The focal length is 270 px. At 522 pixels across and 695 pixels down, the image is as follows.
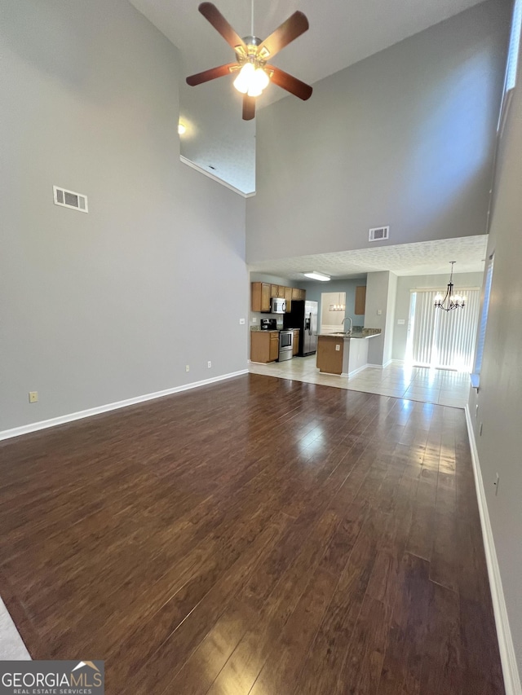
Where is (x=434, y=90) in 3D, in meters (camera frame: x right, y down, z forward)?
(2.49, -3.70, 3.91)

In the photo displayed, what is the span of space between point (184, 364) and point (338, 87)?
18.0ft

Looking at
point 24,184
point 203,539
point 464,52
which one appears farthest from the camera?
point 464,52

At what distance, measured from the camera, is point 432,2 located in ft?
12.2

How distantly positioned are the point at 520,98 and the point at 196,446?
12.1ft

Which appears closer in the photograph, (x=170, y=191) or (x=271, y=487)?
(x=271, y=487)

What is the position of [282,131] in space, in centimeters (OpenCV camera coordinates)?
(42, -420, 531)

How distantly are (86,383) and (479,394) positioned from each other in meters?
4.59

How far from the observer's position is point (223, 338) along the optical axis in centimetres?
565

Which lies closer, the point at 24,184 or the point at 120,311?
the point at 24,184

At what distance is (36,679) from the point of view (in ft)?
3.34

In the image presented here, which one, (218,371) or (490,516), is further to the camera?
(218,371)

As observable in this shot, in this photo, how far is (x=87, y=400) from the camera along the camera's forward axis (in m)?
3.58

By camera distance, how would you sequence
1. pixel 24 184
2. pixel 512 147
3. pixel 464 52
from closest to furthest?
pixel 512 147
pixel 24 184
pixel 464 52

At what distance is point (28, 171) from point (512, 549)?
4821 millimetres

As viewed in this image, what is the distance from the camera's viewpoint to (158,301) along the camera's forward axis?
4328 millimetres

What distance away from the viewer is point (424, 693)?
0.98 m

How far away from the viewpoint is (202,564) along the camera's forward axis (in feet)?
4.91

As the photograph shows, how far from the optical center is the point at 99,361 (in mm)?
3662

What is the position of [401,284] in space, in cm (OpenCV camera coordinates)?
(388, -173, 753)

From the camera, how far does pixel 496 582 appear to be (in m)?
1.34

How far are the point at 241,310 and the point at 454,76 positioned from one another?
4854mm

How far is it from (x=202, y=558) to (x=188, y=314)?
3855mm
